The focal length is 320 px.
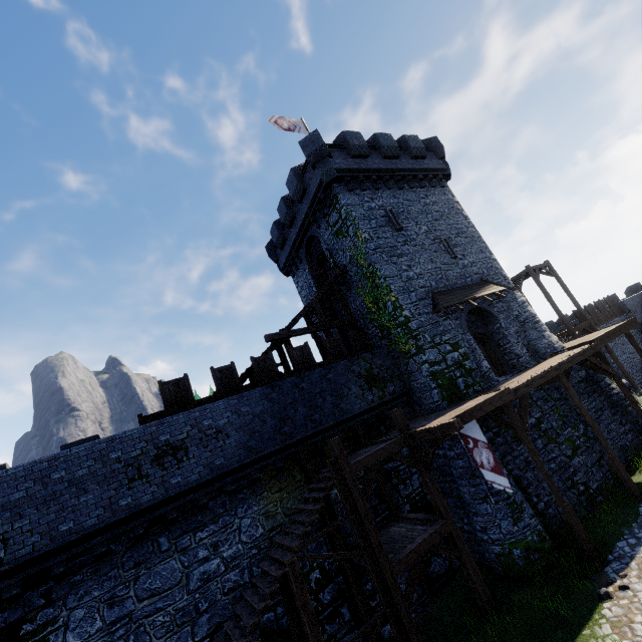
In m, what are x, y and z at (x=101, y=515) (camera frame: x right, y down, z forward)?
(-6.71, 5.94, 9.83)

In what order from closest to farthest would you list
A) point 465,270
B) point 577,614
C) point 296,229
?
point 577,614, point 465,270, point 296,229

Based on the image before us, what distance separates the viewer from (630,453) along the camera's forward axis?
16.1 meters

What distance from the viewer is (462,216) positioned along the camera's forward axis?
72.6 ft

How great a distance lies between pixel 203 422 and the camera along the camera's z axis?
12.2m

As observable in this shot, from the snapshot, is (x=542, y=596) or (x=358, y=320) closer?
(x=542, y=596)

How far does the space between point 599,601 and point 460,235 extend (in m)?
18.2

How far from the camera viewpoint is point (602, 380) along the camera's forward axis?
18.1 metres

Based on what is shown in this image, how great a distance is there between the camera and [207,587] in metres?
10.5

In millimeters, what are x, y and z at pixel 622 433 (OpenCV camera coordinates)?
(15539, 5817, 16547)

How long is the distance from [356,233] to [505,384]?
10717 mm

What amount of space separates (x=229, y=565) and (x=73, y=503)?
211 inches

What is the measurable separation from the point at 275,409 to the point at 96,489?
6366 mm

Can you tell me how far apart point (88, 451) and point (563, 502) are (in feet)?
53.2

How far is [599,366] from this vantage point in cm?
1557

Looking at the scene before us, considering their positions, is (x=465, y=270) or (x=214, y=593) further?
(x=465, y=270)

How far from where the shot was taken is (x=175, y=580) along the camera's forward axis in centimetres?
1024

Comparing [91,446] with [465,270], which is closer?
[91,446]

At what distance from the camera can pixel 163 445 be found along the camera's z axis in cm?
1130

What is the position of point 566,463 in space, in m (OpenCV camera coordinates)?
(11.14, 6.50, 14.59)

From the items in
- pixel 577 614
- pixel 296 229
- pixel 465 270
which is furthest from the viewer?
pixel 296 229

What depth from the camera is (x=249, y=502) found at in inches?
476

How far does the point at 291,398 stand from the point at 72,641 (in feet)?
30.6
